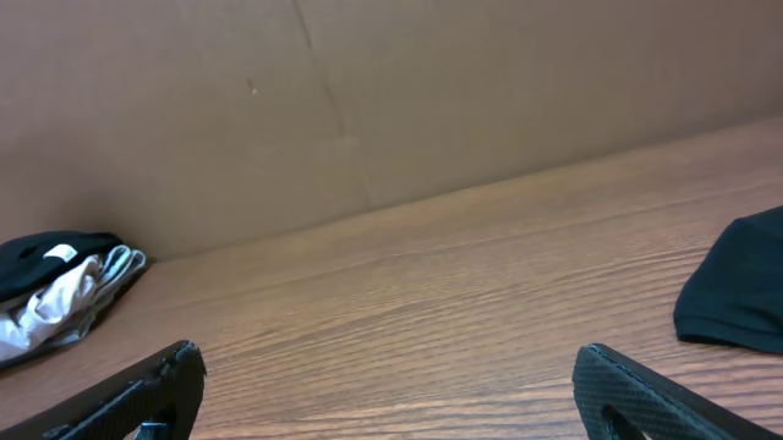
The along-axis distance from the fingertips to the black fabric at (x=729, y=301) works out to 17 cm.
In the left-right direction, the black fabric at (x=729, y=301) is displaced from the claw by 25 cm to the right.
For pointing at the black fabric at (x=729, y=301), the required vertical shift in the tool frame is down.
